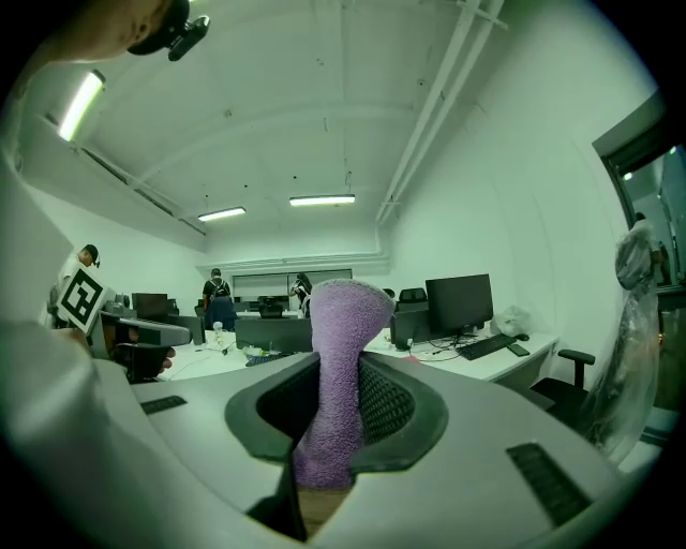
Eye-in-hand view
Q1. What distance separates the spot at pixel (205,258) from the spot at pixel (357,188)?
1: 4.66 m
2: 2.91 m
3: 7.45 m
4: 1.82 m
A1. 1

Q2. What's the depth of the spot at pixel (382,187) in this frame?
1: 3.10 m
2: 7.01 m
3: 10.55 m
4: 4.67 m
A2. 1

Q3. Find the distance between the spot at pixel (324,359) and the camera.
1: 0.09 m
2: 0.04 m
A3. 1

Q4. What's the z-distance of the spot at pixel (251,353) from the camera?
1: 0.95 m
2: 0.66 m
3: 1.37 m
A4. 1

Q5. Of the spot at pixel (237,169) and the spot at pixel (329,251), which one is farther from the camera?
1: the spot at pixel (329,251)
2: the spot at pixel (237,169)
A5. 1

